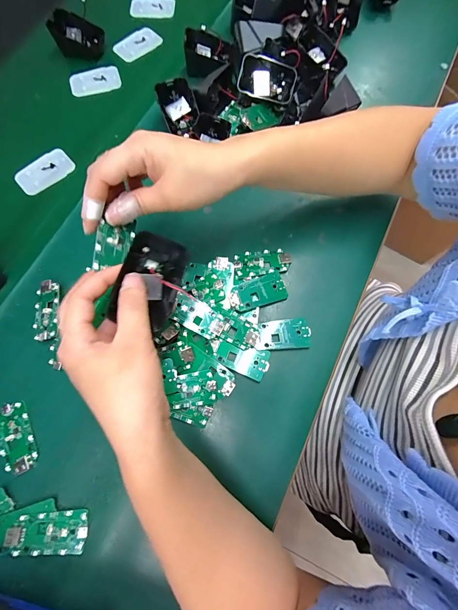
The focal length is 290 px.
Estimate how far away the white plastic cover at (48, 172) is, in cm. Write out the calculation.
Endpoints: (20, 188), (68, 156)
Actual span ≈ 7.4 cm
Span in the image = sqrt((68 - 20)^2 + (188 - 156)^2) = 58 px
Depth = focal length * actual span / span in the image = 290 * 7.4 / 58 = 37.0 cm
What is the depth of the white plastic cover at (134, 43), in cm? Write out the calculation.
Endpoints: (118, 56), (156, 33)
Actual span ≈ 6.7 cm
Span in the image = sqrt((156 - 118)^2 + (56 - 33)^2) = 44 px
Depth = focal length * actual span / span in the image = 290 * 6.7 / 44 = 44.2 cm
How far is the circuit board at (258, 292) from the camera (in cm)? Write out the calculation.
Endpoints: (229, 301), (285, 285)
Actual span ≈ 6.3 cm
Span in the image = sqrt((285 - 229)^2 + (301 - 285)^2) = 58 px
Depth = focal length * actual span / span in the image = 290 * 6.3 / 58 = 31.5 cm
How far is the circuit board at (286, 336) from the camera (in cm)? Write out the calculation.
Endpoints: (259, 336), (311, 333)
Actual span ≈ 5.5 cm
Span in the image = sqrt((311 - 259)^2 + (336 - 333)^2) = 52 px
Depth = focal length * actual span / span in the image = 290 * 5.5 / 52 = 30.7 cm
